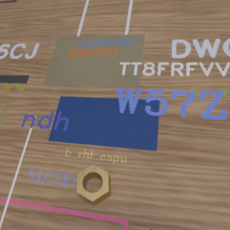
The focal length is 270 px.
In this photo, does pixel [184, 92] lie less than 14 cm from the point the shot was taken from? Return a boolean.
False
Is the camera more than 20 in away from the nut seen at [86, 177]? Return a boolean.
False
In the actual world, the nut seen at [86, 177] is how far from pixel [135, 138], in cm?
~5.6 cm
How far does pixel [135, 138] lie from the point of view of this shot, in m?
~0.248 m
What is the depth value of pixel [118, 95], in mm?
~272 mm
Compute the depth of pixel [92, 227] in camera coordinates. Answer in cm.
~21.5 cm
